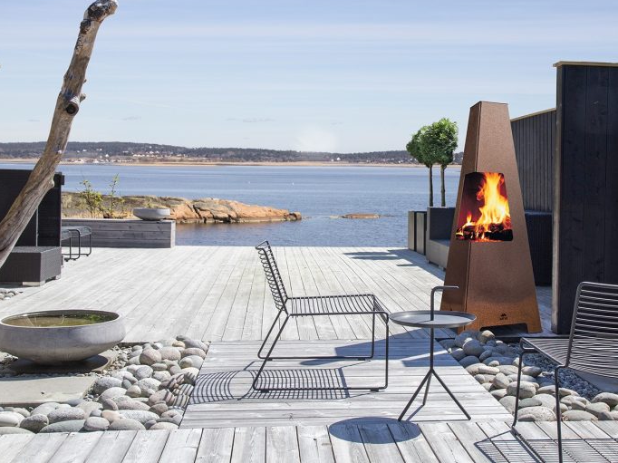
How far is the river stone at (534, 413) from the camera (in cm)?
379.9
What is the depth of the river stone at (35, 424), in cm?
362.1
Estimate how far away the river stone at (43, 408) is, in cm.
385.9
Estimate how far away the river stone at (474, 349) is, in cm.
527.3
